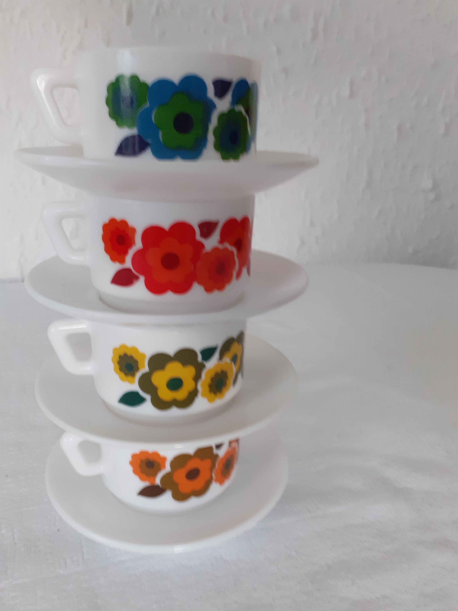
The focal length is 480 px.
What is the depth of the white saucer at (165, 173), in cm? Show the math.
Edges: (15, 154), (318, 162)
Real size ~ 14.6 cm
Size in pixels = sqrt((318 - 15)**2 + (162 - 154)**2) = 303 px
Distance from the camera = focal length * real size / size in pixels = 480 * 14.6 / 303 = 23.1 cm
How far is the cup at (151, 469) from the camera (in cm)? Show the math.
Edges: (60, 447), (239, 453)
Real size ~ 10.3 cm
Size in pixels = sqrt((239 - 60)**2 + (453 - 447)**2) = 179 px
Distance from the camera = focal length * real size / size in pixels = 480 * 10.3 / 179 = 27.6 cm
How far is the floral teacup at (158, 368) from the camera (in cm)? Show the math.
Edges: (49, 340), (244, 344)
Real size ~ 10.6 cm
Size in pixels = sqrt((244 - 49)**2 + (344 - 340)**2) = 195 px
Distance from the camera = focal length * real size / size in pixels = 480 * 10.6 / 195 = 26.1 cm
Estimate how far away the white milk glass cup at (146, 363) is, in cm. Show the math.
Edges: (53, 349), (244, 351)
Real size ~ 10.4 cm
Size in pixels = sqrt((244 - 53)**2 + (351 - 349)**2) = 191 px
Distance from the camera = focal length * real size / size in pixels = 480 * 10.4 / 191 = 26.1 cm
